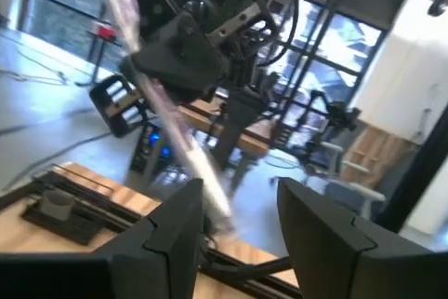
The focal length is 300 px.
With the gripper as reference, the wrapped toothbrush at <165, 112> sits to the left.
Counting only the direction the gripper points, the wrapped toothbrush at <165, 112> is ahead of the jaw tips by 4 inches.
